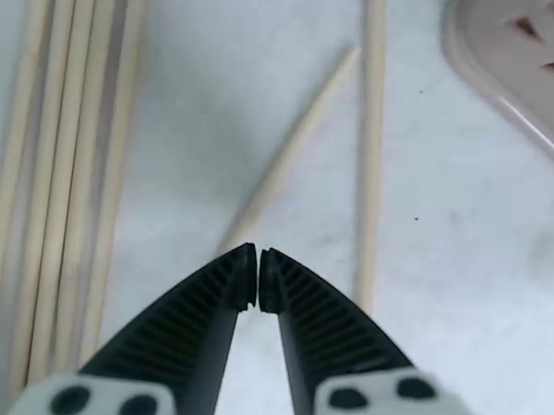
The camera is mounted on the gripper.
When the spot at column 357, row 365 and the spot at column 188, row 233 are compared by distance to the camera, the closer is the spot at column 357, row 365.
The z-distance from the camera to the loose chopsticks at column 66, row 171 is fourteen centimetres.
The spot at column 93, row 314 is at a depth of fifteen centimetres.
